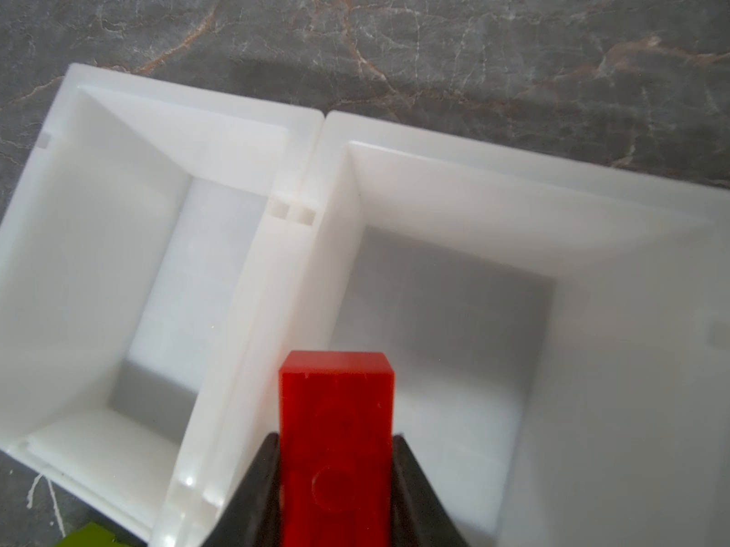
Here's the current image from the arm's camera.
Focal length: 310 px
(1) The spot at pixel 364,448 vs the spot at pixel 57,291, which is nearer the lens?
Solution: spot at pixel 364,448
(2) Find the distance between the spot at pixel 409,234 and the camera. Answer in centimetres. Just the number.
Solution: 16.6
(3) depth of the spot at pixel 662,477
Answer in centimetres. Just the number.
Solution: 8.2
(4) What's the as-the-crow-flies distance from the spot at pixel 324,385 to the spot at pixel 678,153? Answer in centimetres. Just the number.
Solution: 20.6
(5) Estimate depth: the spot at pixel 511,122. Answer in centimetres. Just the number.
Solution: 18.0
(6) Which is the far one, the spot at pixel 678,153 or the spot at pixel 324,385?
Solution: spot at pixel 678,153
